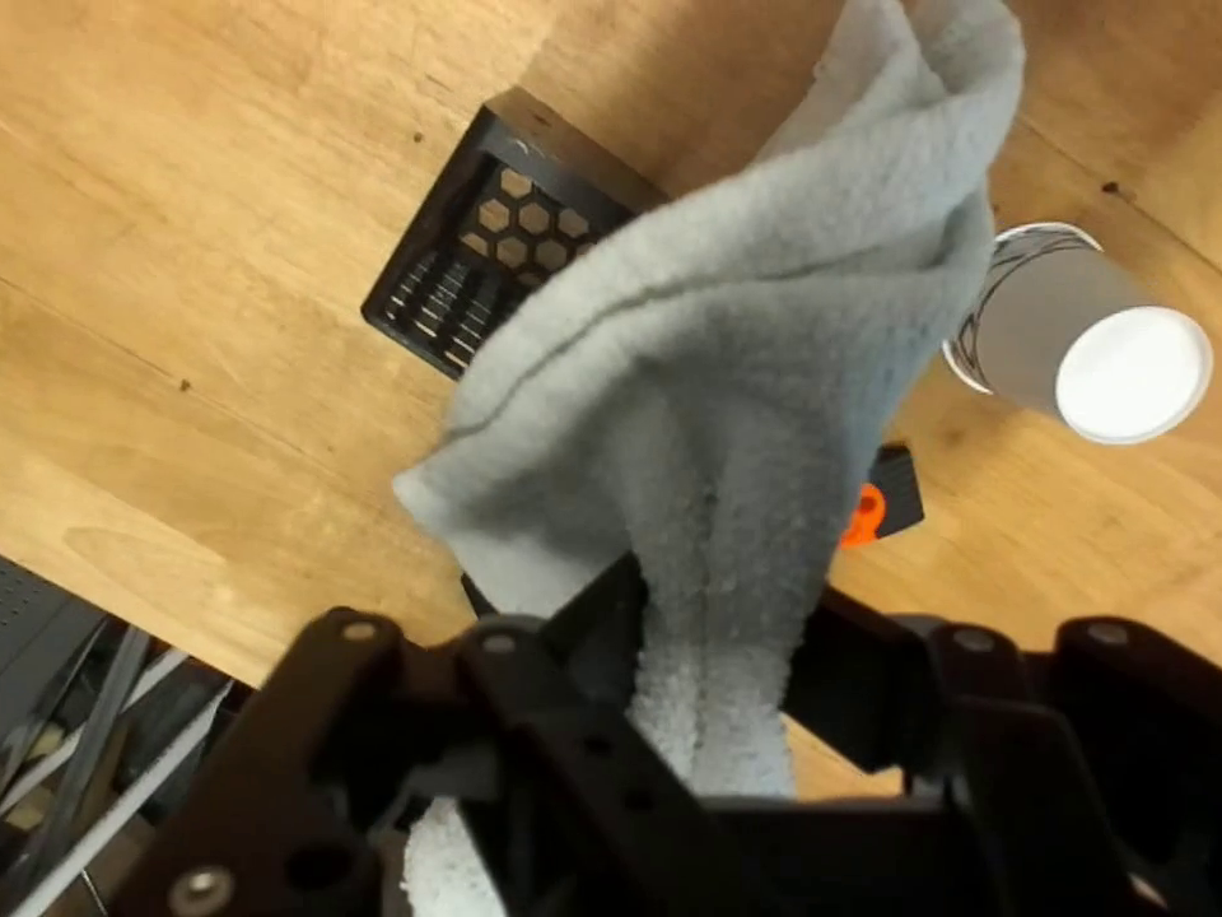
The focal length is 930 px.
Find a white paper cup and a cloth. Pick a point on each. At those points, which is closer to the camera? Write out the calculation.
White paper cup: at (1067, 345), depth ≈ 33.2 cm
Cloth: at (676, 399), depth ≈ 14.4 cm
Compare the depths: 14.4 < 33.2
Answer: cloth
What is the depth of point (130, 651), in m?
1.485
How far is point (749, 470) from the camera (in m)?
0.141
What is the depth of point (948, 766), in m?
0.105
